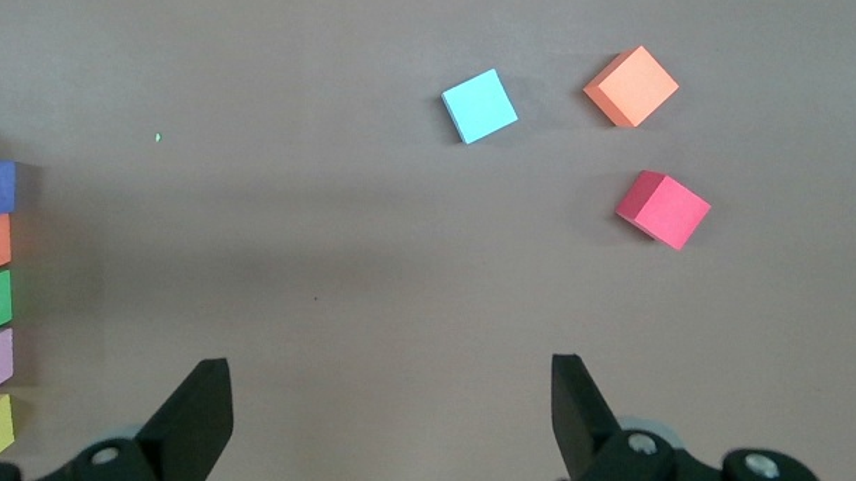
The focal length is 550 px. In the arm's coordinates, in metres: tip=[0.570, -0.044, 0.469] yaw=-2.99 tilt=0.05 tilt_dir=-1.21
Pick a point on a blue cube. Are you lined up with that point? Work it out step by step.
Blue cube: pixel (478, 106)
Where the gripper would land: (419, 193)
Gap right in the picture ≈ 0.063 m
Gap up in the picture ≈ 0.097 m
Picture right, in the arm's axes = (cos(yaw), sin(yaw)) = (cos(-2.99), sin(-2.99)) = (-0.989, -0.151)
Picture up, in the arm's axes = (-sin(yaw), cos(yaw)) = (0.151, -0.989)
Move = gap right × picture right + gap up × picture up = 0.063 × (-0.989, -0.151) + 0.097 × (0.151, -0.989) = (-0.048, -0.105) m
Target = tip + move = (0.570, -0.044) + (-0.048, -0.105) = (0.522, -0.149) m
Distance to move = √((-0.048)² + (-0.105)²) = 0.115 m
Lined up (within 0.02 m)? 0.115 ≥ 0.02, so no
